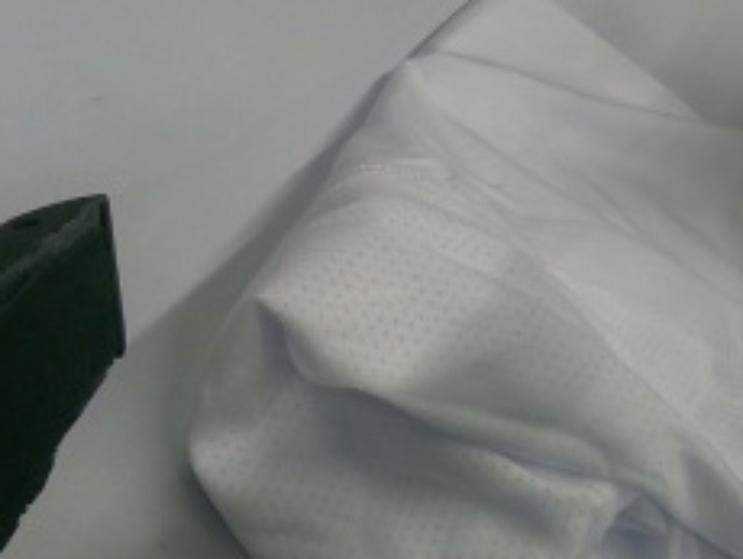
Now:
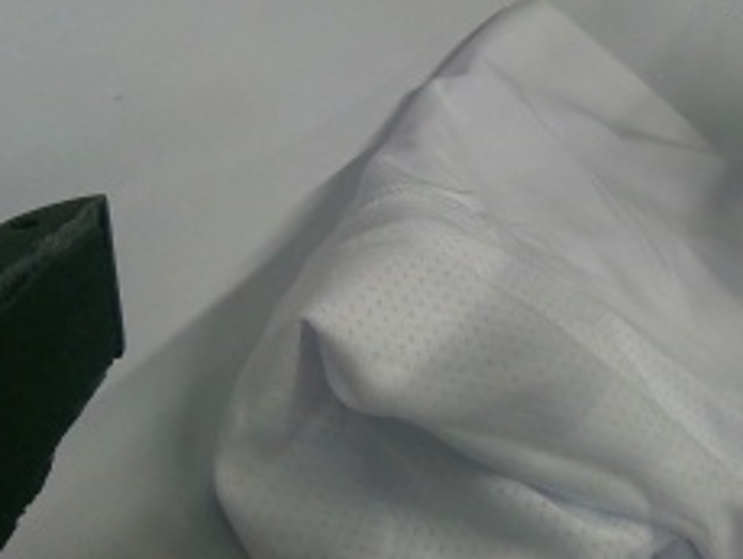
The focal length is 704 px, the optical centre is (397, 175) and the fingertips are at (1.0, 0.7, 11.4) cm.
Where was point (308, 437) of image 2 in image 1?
[278, 412]
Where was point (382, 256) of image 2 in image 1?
[337, 237]
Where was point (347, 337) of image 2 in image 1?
[300, 316]
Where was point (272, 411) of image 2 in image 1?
[238, 388]
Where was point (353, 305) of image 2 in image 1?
[306, 285]
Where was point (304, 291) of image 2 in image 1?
[264, 274]
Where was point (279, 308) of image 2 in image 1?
[245, 292]
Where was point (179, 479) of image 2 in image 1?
[162, 460]
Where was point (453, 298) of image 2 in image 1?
[407, 273]
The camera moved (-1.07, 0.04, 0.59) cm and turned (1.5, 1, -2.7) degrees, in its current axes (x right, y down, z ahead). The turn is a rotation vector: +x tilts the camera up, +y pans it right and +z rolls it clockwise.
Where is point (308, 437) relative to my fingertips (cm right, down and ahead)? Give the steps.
Same point in image 1: (278, 412)
Lens distortion: small
With the camera's turn undone = (278, 412) rotated by (-1.5, -1, 2.7) degrees = (253, 427)
Shift in x = 253 - 308 = -55 px
Pixels from centre = 253 - 397 = -144 px
Depth = (focal length * move right - pixels from centre * move ahead) / shift = (704 * (-1.07) - (-144) * 0.59) / (-55) = (-753.28 - (-84.96)) / (-55) = -668.32 / (-55) = 12.2 cm
Right of the camera = (x - centre x) * depth / focal length = (308 - 397) * 12.2 / 704 = -1.5 cm
Down from the camera = (y - centre y) * depth / focal length = (437 - 175) * 12.2 / 704 = 4.5 cm
Offset = (right, down, depth) - fingertips = (-1.5, 4.5, 12.2) - (1.0, 0.7, 11.4) = (-2.5, 3.8, 0.8) cm
If I closed now, would that point be between the fingertips? no
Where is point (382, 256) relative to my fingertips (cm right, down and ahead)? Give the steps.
Same point in image 1: (337, 237)
Lens distortion: small
With the camera's turn undone = (337, 237) rotated by (-1.5, -1, 2.7) degrees = (321, 253)
Shift in x = 321 - 382 = -61 px
Pixels from centre = 321 - 397 = -76 px
Depth = (focal length * move right - pixels from centre * move ahead) / shift = (704 * (-1.07) - (-76) * 0.59) / (-61) = (-753.28 - (-44.84)) / (-61) = -708.44 / (-61) = 11.6 cm
Right of the camera = (x - centre x) * depth / focal length = (382 - 397) * 11.6 / 704 = -0.2 cm
Down from the camera = (y - centre y) * depth / focal length = (256 - 175) * 11.6 / 704 = 1.3 cm
Offset = (right, down, depth) - fingertips = (-0.2, 1.3, 11.6) - (1.0, 0.7, 11.4) = (-1.2, 0.6, 0.2) cm
If I closed now, would that point be between the fingertips? yes
